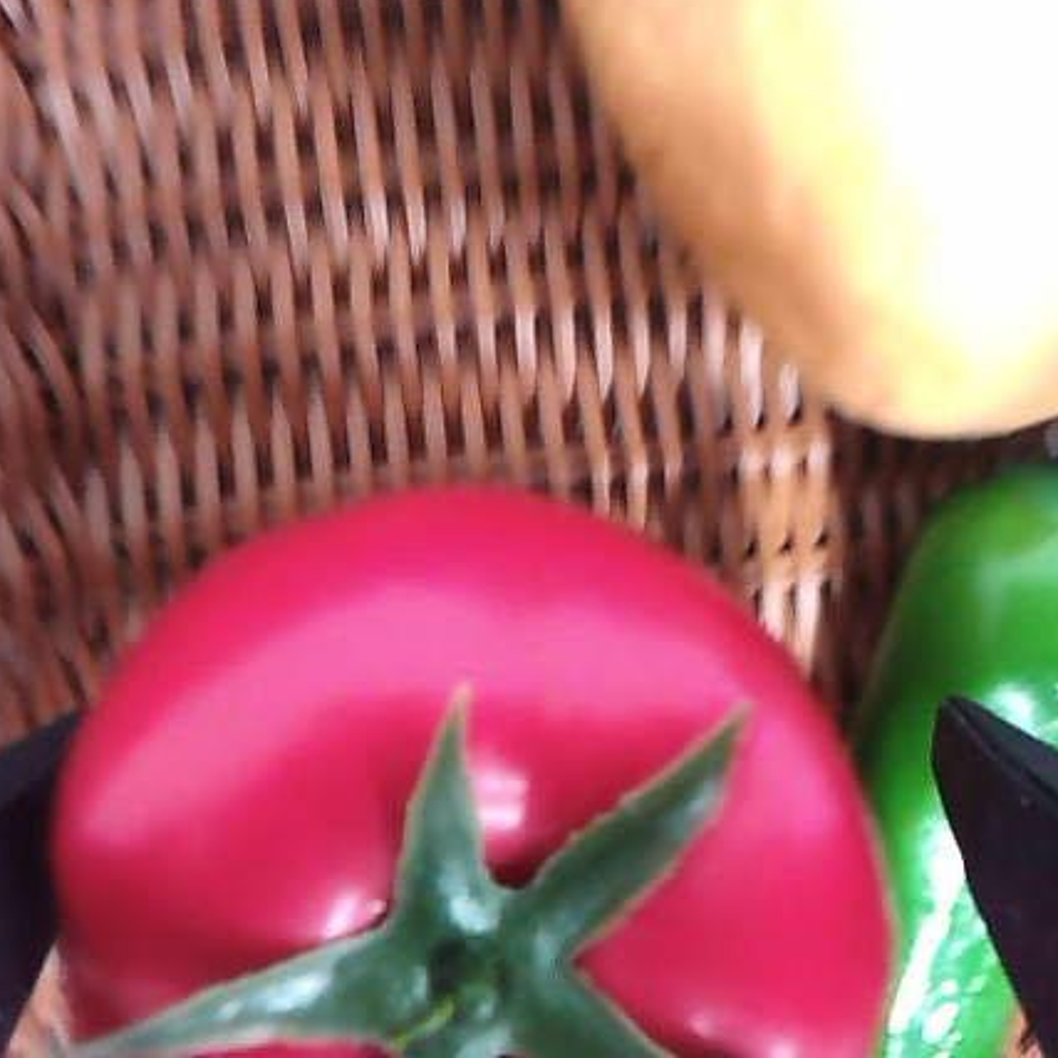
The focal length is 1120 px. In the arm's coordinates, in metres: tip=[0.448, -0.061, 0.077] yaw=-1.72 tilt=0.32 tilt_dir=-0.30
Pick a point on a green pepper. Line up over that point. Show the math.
Green pepper: at (1017, 685)
Spot straight below the gripper: (533, 735)
Error right in the picture ≈ 0.058 m
Error up in the picture ≈ 0.004 m
Picture right, in the arm's axes = (cos(yaw), sin(yaw)) = (cos(-1.72), sin(-1.72)) = (-0.149, -0.989)
Picture up, in the arm's axes = (-sin(yaw), cos(yaw)) = (0.989, -0.149)
Move = error right * picture right + error up * picture up = 0.058 * (-0.149, -0.989) + 0.004 * (0.989, -0.149) = (-0.005, -0.058) m
Goal = tip + move = (0.448, -0.061) + (-0.005, -0.058) = (0.443, -0.119) m
Length of the move = sqrt((-0.005)^2 + (-0.058)^2) = 0.058 m
Already lined up (within 0.02 m)? 0.058 >= 0.02, so no
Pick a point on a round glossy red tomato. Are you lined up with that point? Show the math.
Round glossy red tomato: at (454, 796)
Spot straight below the gripper: (533, 735)
Error right in the picture ≈ -0.008 m
Error up in the picture ≈ 0.005 m, after correcting for the viewing angle (in raw pixels, the point is below the landing spot)
Picture right, in the arm's axes = (cos(yaw), sin(yaw)) = (cos(-1.72), sin(-1.72)) = (-0.149, -0.989)
Picture up, in the arm's axes = (-sin(yaw), cos(yaw)) = (0.989, -0.149)
Move = error right * picture right + error up * picture up = -0.008 * (-0.149, -0.989) + 0.005 * (0.989, -0.149) = (0.006, 0.007) m
Goal = tip + move = (0.448, -0.061) + (0.006, 0.007) = (0.454, -0.054) m
Length of the move = sqrt(0.006^2 + 0.007^2) = 0.009 m
Lined up (within 0.02 m)? 0.009 < 0.02, so yes
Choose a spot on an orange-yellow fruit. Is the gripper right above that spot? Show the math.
Orange-yellow fruit: at (925, 120)
Spot straight below the gripper: (533, 735)
Error right in the picture ≈ 0.036 m
Error up in the picture ≈ 0.063 m
Picture right, in the arm's axes = (cos(yaw), sin(yaw)) = (cos(-1.72), sin(-1.72)) = (-0.149, -0.989)
Picture up, in the arm's axes = (-sin(yaw), cos(yaw)) = (0.989, -0.149)
Move = error right * picture right + error up * picture up = 0.036 * (-0.149, -0.989) + 0.063 * (0.989, -0.149) = (0.057, -0.045) m
Goal = tip + move = (0.448, -0.061) + (0.057, -0.045) = (0.505, -0.106) m
Length of the move = sqrt(0.057^2 + (-0.045)^2) = 0.073 m
Lined up (within 0.02 m)? 0.073 >= 0.02, so no
